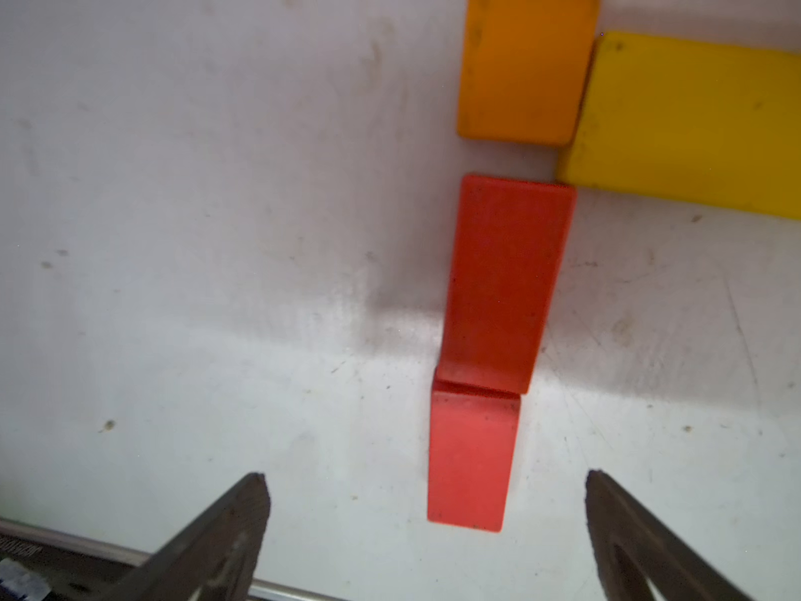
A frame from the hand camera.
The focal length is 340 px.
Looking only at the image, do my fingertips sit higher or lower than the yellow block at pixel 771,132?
Lower

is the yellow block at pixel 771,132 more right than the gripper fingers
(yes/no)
Yes

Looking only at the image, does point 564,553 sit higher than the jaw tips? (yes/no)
No

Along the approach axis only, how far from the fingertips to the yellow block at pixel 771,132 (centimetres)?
2.1

